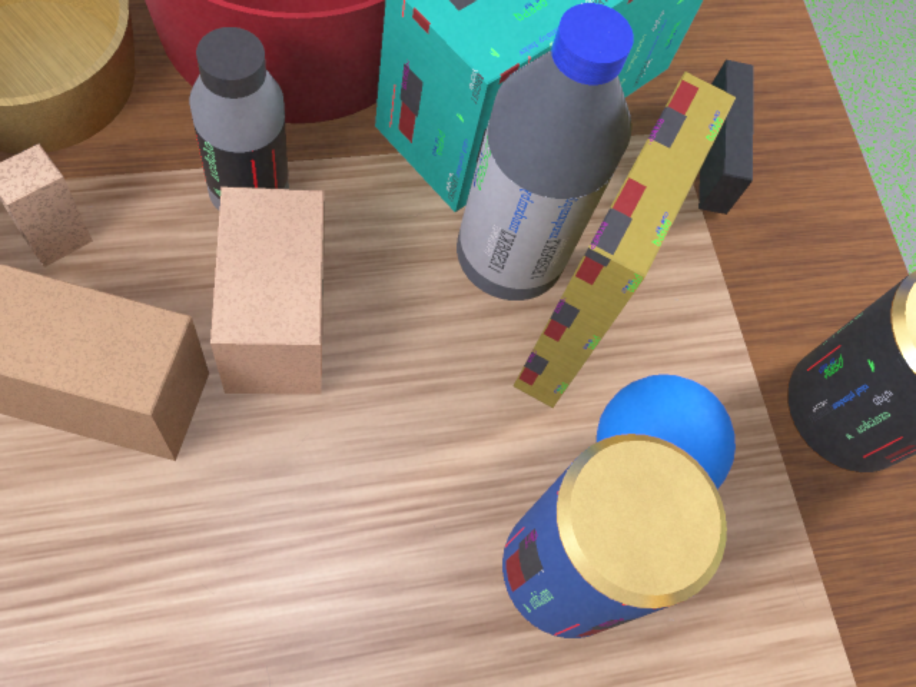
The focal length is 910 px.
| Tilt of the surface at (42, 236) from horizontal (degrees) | 90 |
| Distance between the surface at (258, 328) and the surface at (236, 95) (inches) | 4 |
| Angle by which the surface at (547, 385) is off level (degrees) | 90 |
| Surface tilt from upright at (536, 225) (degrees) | 0 |
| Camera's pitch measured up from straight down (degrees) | 24 |
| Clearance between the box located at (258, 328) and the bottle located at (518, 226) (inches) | 3 |
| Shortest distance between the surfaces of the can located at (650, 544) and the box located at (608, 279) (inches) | 2 |
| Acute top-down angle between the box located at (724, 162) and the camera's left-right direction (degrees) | 82 |
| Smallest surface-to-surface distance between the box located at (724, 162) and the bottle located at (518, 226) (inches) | 4 |
